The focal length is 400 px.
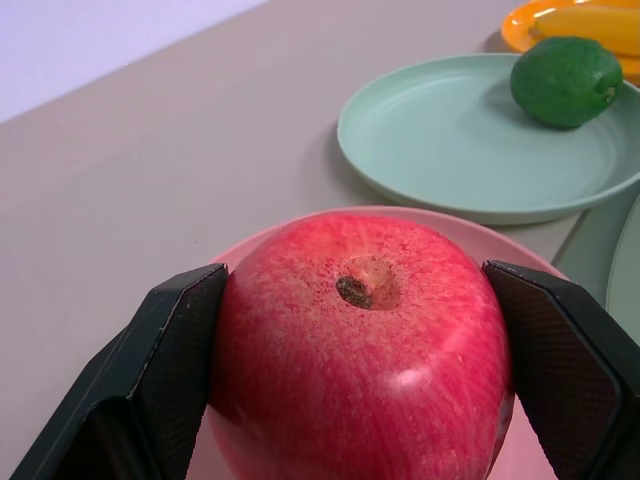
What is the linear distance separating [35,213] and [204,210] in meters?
0.151

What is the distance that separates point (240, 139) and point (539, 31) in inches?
11.67

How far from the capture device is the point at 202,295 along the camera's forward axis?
83mm

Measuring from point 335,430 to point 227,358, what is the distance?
27 mm

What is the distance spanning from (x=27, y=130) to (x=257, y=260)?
1.562 feet

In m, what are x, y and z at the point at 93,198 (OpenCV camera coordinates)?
(-0.180, -0.035, 0.311)

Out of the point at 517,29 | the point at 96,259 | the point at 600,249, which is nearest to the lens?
the point at 600,249

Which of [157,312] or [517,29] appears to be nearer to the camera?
[157,312]

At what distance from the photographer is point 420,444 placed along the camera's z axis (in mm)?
64

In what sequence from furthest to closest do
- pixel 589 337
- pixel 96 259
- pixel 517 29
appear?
pixel 517 29, pixel 96 259, pixel 589 337

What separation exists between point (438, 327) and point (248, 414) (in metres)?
0.039

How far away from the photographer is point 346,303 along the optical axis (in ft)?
0.256

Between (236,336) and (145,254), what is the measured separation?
0.654ft

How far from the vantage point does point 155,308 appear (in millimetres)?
72

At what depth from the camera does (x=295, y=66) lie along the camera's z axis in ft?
1.378

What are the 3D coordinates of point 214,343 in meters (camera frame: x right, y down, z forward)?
(-0.023, 0.022, 0.085)

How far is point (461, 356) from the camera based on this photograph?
0.236ft

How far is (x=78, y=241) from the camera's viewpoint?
0.275 m

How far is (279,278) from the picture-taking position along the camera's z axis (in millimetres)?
83

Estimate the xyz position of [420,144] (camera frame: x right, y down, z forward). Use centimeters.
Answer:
(7.2, -7.0, 28.2)

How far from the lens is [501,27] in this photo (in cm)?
36.9

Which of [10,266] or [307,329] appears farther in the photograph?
[10,266]
